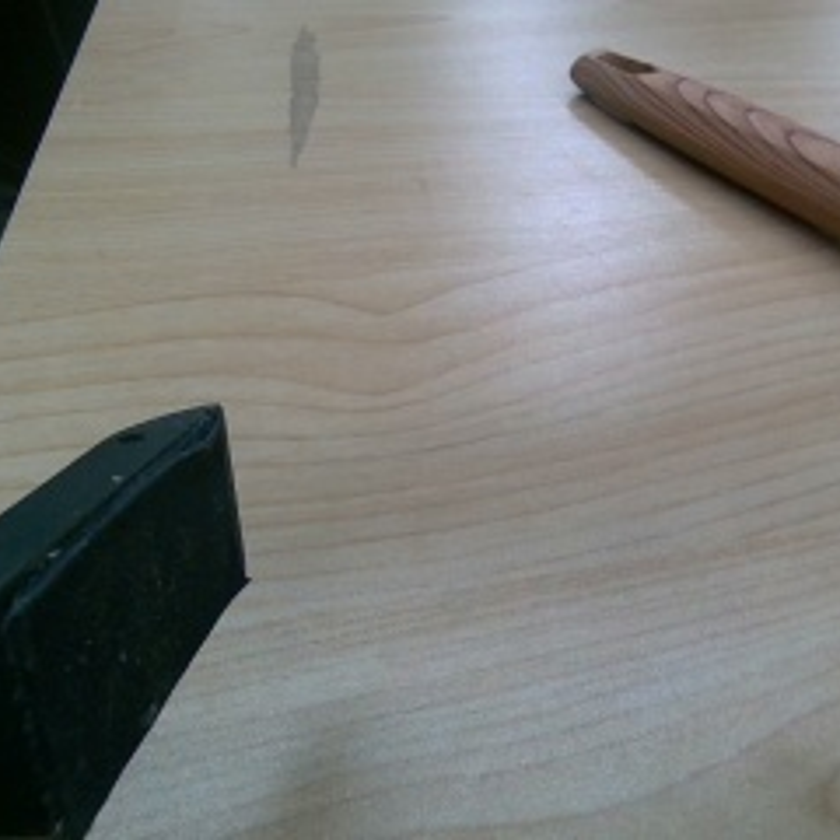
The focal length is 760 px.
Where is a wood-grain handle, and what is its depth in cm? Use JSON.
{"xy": [817, 180], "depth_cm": 18.7}
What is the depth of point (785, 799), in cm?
10.9
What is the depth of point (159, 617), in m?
0.073
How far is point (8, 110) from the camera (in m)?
1.173
